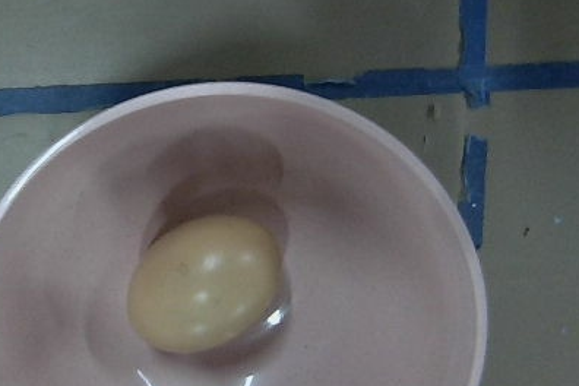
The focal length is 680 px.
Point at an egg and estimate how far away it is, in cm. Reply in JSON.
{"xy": [208, 281], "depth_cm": 22.2}
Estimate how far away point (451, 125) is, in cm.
23.4
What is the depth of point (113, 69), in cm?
22.9
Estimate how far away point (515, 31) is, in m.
0.227
